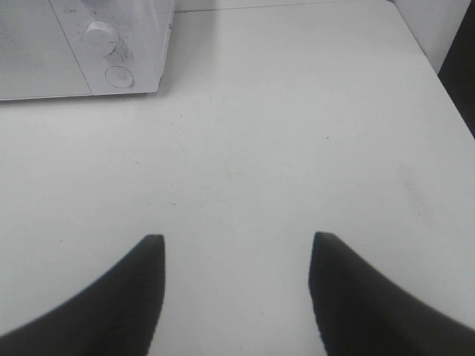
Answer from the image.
the button seen at 119,77 lateral offset from jaws: Left by 5.9 in
the button seen at 119,77 camera range: 19.7 in
the button seen at 119,77 above/below tool axis (wrist cam): Up by 0.1 in
